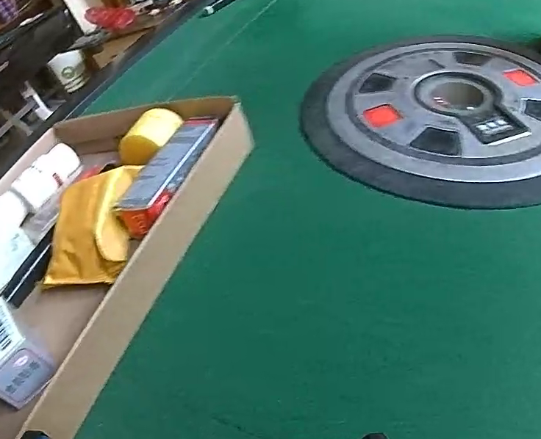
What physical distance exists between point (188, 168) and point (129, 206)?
45 millimetres

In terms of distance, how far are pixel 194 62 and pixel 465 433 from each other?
44.1cm

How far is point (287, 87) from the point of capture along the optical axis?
365 mm

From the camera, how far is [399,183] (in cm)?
24.8

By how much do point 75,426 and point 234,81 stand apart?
1.055 feet

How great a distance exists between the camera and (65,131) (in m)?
0.374

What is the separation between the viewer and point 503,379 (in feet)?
0.508

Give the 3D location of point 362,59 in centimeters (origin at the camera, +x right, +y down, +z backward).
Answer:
(8.1, -13.9, -36.8)

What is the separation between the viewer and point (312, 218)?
0.247 meters

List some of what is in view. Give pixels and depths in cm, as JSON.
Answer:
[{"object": "shallow cardboard box", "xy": [137, 279], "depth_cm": 21.3}, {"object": "round grey dial", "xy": [457, 117], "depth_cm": 27.8}]

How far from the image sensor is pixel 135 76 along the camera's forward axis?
505 mm

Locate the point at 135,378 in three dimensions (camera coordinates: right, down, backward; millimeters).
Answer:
(-65, 76, -201)

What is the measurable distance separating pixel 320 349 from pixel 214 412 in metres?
0.054

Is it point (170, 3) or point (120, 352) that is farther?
point (170, 3)

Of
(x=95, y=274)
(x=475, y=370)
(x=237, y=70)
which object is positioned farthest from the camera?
(x=237, y=70)

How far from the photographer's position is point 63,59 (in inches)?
106.41

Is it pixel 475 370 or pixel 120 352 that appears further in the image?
pixel 120 352

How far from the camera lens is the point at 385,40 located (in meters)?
0.389
